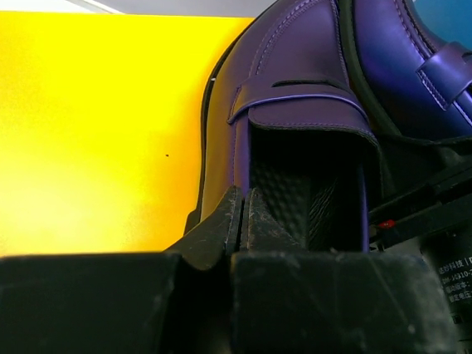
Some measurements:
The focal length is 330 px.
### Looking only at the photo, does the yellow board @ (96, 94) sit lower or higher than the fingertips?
Higher.

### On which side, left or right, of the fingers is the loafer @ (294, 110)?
Right.

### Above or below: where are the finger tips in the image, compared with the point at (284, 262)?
Above.

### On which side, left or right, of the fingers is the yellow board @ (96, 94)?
Left.

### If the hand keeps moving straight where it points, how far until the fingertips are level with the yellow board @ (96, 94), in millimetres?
Around 96 millimetres.

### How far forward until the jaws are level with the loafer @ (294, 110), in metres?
Around 0.047 metres.

